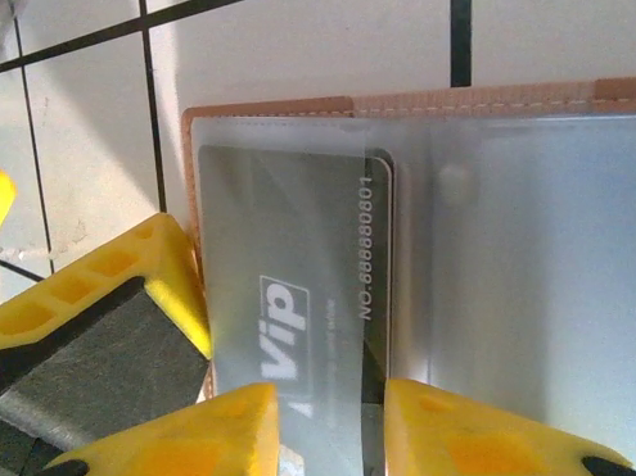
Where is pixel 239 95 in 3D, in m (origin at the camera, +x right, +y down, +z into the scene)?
(-0.019, -0.035, 0.125)

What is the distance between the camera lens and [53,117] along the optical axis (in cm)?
20.0

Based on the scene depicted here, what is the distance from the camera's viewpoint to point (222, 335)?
13.0 centimetres

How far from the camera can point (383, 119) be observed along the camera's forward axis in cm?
9.0

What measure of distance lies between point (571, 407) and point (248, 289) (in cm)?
7.0

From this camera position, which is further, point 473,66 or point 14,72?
point 14,72

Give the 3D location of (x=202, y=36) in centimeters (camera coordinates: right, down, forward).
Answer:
(-3.0, -5.3, 13.0)

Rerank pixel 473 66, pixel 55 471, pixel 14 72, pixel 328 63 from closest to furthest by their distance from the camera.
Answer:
pixel 55 471
pixel 473 66
pixel 328 63
pixel 14 72

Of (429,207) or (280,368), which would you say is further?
(280,368)

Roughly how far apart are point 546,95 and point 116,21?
134 mm

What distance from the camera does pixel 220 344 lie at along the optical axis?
5.19 inches

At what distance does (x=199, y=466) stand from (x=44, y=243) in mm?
196

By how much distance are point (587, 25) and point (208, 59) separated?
0.090 meters

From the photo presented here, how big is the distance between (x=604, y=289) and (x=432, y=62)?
0.047m

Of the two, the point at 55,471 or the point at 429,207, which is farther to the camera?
the point at 429,207

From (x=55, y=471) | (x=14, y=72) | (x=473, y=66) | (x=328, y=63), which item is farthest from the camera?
(x=14, y=72)

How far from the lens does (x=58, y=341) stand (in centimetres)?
9.9

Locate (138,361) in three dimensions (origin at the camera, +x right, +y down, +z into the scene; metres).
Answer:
(-0.040, 0.028, 0.114)

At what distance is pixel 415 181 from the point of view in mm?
89

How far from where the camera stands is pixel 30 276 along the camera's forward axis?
25.3cm

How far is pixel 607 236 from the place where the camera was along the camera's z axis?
72mm

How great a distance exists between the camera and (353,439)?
105 millimetres
